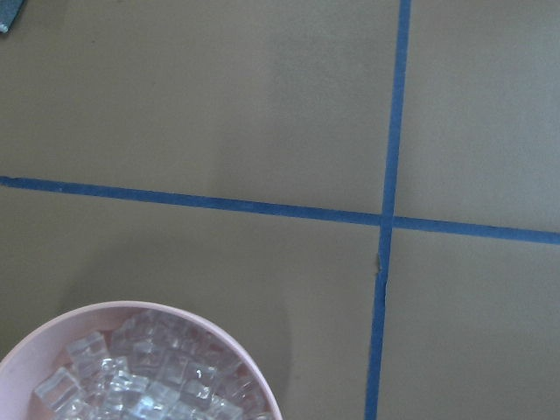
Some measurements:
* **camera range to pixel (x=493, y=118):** 14.0 in
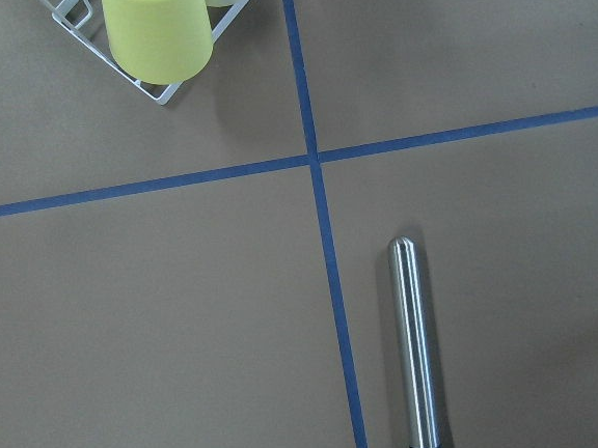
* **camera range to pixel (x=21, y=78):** 17.9 in
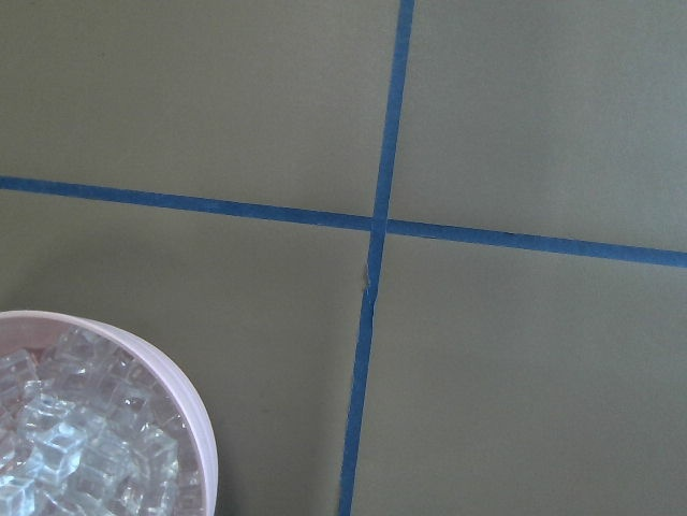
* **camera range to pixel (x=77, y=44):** 14.6 in
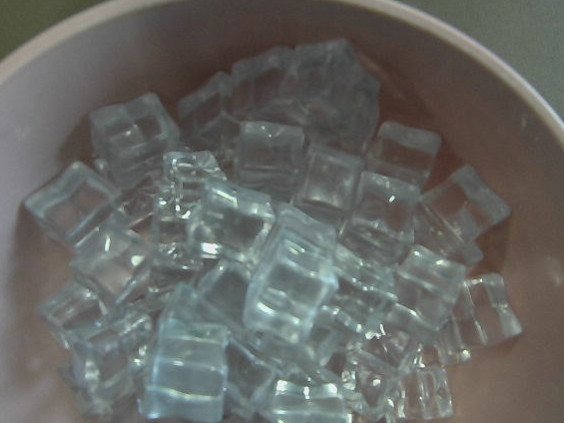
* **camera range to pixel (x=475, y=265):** 6.9 in
